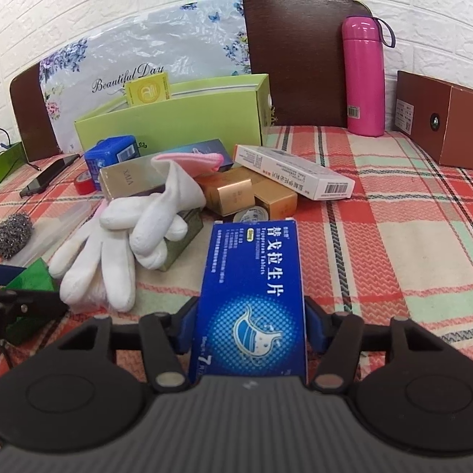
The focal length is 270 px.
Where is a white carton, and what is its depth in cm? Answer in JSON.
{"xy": [314, 181], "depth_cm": 21.8}
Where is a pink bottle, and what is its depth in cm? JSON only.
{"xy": [362, 38], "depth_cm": 29.4}
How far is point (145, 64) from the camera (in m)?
0.40
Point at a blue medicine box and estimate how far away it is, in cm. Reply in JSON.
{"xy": [249, 329], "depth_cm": 11.5}
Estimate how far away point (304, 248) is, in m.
0.21
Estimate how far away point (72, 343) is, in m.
0.07
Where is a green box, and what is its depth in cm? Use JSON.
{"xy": [229, 109], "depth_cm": 29.3}
